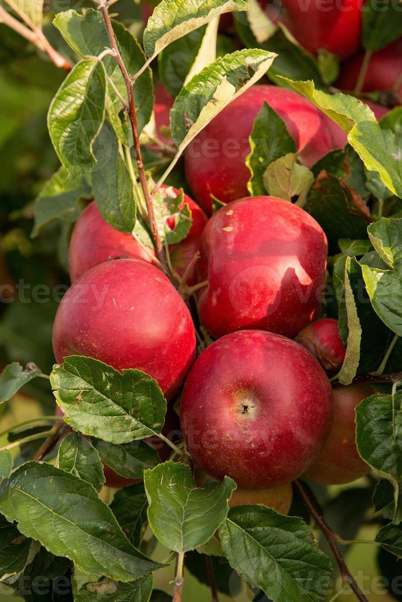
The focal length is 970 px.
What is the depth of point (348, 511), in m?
0.693
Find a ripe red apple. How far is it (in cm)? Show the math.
Position in the image: (256, 409)
Edges: (249, 488), (261, 330)
Size in the image = √((261 − 249)² + (488 − 330)²) = 158 px
Real size ≈ 7.8 cm
Depth = focal length × real size / size in the image = 970 × 7.8 / 158 = 47.9 cm
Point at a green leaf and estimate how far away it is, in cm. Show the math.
Position in the image: (108, 400)
Edges: (50, 378), (162, 422)
Size in the image = √((162 − 50)² + (422 − 378)²) = 120 px
Real size ≈ 5.9 cm
Depth = focal length × real size / size in the image = 970 × 5.9 / 120 = 47.7 cm
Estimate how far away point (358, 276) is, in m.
0.482
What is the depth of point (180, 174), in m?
0.608
